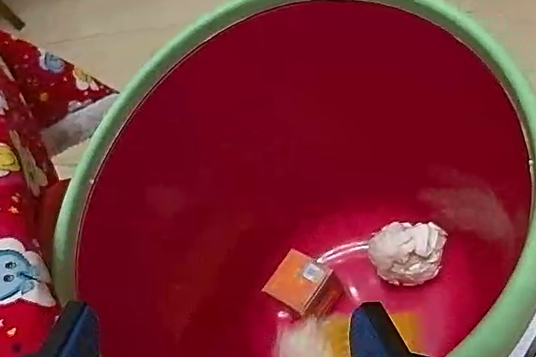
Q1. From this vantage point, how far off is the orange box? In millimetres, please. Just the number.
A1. 386

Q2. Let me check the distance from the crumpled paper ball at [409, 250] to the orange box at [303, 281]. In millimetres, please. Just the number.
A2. 89

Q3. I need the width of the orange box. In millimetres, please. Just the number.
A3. 61

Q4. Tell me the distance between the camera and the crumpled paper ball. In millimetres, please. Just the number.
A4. 354

